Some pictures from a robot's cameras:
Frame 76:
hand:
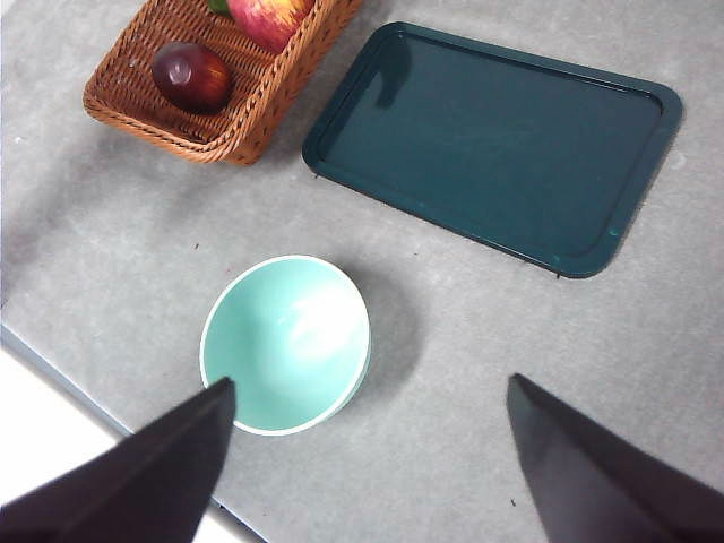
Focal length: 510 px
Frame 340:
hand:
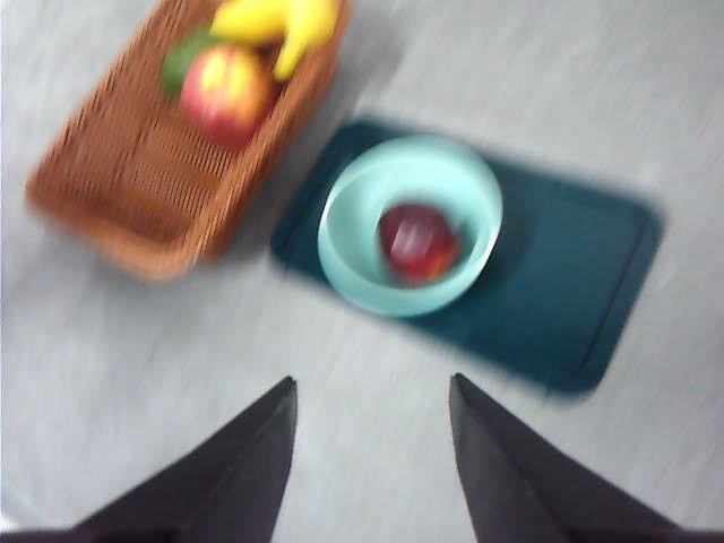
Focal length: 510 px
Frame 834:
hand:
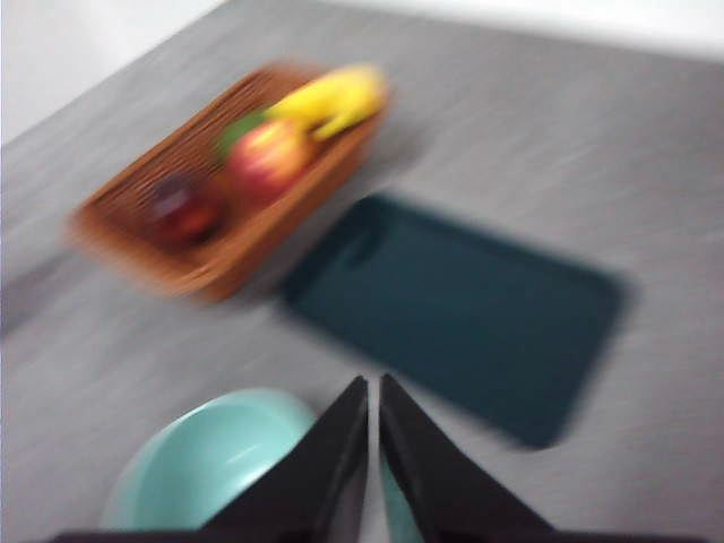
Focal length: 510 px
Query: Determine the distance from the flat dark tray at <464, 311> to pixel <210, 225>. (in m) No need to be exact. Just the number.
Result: 0.26
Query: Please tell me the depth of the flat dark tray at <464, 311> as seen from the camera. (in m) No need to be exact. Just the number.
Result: 0.42
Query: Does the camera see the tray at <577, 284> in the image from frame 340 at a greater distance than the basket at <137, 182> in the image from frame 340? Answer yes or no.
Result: no
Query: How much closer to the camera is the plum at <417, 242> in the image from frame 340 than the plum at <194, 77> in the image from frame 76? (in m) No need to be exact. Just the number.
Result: 0.12
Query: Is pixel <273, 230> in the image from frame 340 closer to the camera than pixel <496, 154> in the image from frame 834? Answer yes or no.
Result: yes
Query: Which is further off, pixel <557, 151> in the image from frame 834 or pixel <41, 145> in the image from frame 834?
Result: pixel <41, 145> in the image from frame 834
